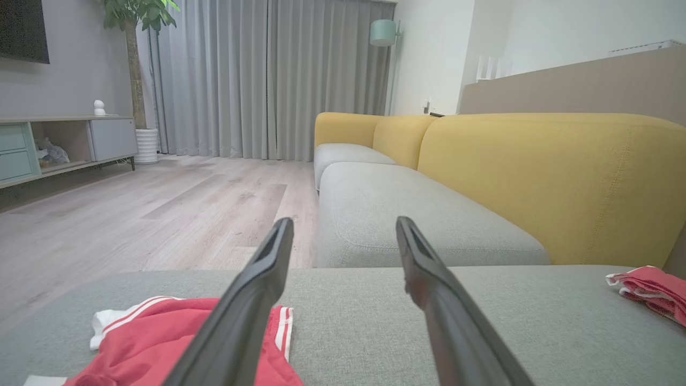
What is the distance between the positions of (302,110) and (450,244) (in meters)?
3.194

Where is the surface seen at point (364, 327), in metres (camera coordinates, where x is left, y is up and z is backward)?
(-0.023, -0.132, -0.282)

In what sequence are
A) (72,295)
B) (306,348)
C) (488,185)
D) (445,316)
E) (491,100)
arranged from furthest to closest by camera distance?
1. (491,100)
2. (488,185)
3. (72,295)
4. (306,348)
5. (445,316)

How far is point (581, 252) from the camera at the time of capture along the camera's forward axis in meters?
0.640

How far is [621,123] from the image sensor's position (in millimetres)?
588

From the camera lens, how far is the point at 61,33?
1863mm

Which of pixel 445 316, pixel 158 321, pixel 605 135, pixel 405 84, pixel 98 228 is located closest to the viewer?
pixel 445 316

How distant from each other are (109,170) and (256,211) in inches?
69.80

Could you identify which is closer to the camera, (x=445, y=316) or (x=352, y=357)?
(x=445, y=316)

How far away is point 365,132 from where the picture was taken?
2720 mm

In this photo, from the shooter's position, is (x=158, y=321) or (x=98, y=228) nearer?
(x=158, y=321)

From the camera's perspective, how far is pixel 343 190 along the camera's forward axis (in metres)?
0.950

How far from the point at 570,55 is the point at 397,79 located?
1.970 meters

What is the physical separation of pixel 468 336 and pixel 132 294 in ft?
1.347

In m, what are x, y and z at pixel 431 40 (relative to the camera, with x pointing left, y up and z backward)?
(-0.747, 1.386, -2.177)

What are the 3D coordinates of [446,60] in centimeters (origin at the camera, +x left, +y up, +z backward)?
(-76.4, 106.7, -191.0)

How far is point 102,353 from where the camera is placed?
19.5 cm

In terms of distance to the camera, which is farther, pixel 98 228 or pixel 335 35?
pixel 335 35

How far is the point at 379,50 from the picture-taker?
3.314 m

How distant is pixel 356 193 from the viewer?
888 mm

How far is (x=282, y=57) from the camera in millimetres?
3201

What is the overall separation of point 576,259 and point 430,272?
819 millimetres

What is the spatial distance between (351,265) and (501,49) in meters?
1.898
